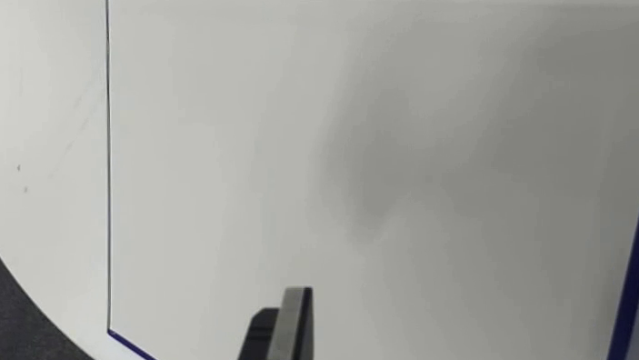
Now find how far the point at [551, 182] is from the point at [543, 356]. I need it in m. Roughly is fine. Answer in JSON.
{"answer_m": 0.05}

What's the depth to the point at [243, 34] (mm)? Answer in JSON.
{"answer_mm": 251}

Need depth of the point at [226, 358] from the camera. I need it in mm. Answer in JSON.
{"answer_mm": 266}

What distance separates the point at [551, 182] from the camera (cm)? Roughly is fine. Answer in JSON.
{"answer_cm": 16}

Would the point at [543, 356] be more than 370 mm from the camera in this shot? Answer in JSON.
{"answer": false}

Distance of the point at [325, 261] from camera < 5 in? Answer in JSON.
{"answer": false}

